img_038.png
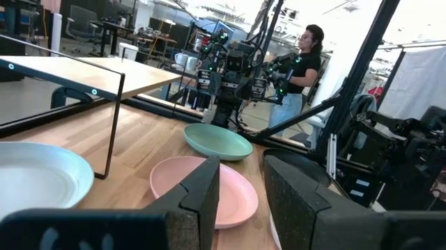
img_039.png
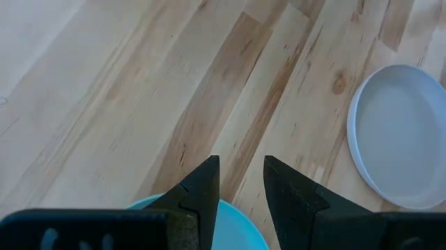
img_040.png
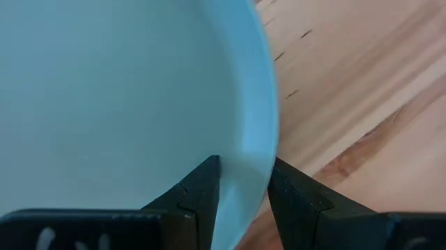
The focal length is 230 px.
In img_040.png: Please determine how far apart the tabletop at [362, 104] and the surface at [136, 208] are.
~0.126 m
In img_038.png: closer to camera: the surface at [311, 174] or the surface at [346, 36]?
The surface at [311, 174]
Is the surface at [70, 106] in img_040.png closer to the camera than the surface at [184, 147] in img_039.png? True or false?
True
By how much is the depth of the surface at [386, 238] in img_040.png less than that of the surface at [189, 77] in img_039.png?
0.199 m
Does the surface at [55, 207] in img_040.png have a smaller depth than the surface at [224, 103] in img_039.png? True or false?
True
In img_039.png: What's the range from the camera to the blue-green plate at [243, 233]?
~0.222 m
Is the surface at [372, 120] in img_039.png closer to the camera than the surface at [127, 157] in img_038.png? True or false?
True
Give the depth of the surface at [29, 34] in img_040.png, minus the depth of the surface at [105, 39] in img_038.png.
-3.927 m
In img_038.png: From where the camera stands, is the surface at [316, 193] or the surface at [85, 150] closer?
The surface at [316, 193]
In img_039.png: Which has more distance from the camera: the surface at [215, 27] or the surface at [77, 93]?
The surface at [215, 27]
